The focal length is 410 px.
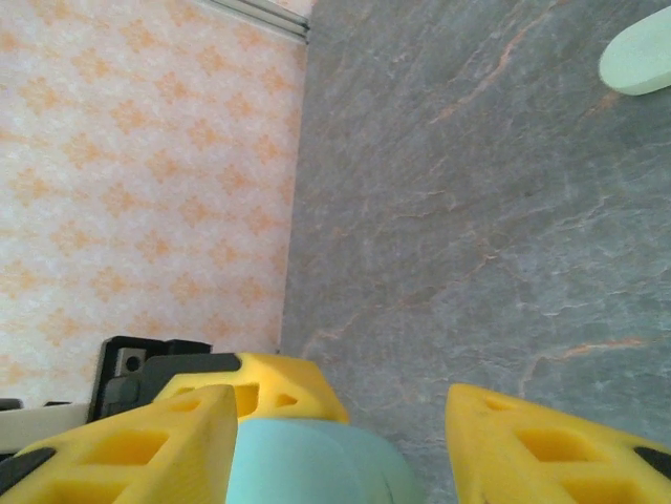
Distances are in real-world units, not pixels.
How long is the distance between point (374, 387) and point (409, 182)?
24.4cm

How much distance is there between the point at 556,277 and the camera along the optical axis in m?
0.306

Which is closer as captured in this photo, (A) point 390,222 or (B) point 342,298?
(A) point 390,222

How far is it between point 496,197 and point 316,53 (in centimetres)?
51.0

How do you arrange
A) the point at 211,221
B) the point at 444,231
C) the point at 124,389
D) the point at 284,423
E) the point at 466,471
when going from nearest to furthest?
the point at 466,471
the point at 284,423
the point at 124,389
the point at 444,231
the point at 211,221

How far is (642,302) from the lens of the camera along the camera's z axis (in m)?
0.255

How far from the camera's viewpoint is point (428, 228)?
0.431 metres

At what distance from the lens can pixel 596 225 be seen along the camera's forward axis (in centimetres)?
28.4

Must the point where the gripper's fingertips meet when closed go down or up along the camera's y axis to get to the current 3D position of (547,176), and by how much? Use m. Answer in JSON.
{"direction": "up", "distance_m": 0.091}

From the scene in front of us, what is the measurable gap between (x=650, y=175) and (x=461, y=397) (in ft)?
0.847

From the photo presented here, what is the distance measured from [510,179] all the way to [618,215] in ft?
0.312

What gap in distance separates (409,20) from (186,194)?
478 mm

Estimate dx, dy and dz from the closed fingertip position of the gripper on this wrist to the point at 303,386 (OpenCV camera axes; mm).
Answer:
(-11, 7, 31)

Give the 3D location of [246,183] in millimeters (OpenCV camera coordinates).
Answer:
(-182, -128, 802)

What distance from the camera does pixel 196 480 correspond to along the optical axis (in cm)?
6.9

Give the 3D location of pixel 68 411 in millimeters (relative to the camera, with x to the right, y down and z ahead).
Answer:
(-106, 63, 158)

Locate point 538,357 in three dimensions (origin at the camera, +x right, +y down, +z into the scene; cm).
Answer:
(15.2, 8.3, 31.1)

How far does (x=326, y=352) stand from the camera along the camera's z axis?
1.935 ft

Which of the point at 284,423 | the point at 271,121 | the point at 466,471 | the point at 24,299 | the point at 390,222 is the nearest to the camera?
the point at 466,471

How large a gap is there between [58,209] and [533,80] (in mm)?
688

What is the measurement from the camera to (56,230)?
0.645m

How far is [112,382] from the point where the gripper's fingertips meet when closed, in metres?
0.101

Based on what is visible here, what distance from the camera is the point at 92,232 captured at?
67.1 centimetres

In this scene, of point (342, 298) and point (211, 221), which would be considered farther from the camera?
point (211, 221)

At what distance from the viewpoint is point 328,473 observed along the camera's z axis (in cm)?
9.6

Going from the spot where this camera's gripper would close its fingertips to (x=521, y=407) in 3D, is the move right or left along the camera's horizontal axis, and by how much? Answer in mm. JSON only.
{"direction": "right", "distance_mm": 34}

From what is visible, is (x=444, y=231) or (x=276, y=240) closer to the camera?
(x=444, y=231)
